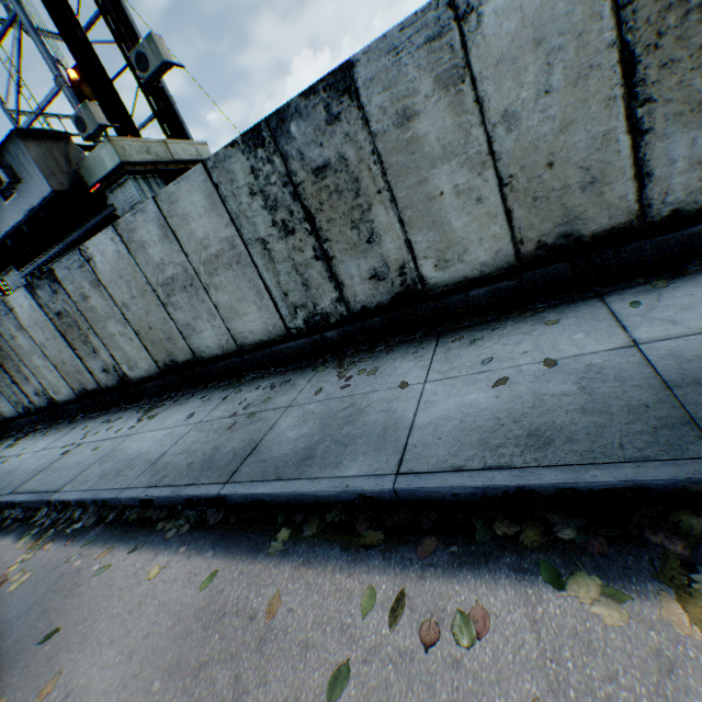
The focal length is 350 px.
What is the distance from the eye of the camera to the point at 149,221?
19.6 ft

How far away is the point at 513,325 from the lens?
4211 millimetres

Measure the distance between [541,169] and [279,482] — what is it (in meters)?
4.28

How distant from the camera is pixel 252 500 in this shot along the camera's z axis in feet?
11.0

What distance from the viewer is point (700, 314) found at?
9.81 ft

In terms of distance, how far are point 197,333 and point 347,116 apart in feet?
15.2

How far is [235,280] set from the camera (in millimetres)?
5945

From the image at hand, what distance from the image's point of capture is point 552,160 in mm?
3793

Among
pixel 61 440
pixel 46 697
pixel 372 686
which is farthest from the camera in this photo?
pixel 61 440

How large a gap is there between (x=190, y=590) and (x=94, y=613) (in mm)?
980

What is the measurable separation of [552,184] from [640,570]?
147 inches

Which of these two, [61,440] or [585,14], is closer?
[585,14]

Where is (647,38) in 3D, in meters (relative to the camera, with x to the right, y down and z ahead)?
(2.68, -2.82, 3.17)

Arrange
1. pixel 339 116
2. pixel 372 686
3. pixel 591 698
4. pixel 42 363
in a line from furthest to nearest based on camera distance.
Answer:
pixel 42 363 → pixel 339 116 → pixel 372 686 → pixel 591 698

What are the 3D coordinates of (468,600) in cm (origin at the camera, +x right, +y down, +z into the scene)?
(64, 136, 192)

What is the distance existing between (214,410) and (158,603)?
128 inches

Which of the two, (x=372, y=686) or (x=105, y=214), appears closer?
(x=372, y=686)

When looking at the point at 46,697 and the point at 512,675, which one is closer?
the point at 512,675

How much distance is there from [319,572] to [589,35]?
518cm

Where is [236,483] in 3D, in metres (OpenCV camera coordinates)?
(-1.16, 1.33, 3.54)

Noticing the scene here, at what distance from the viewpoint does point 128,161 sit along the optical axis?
1148 cm

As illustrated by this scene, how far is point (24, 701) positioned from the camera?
2.48 meters

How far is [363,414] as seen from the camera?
3760mm
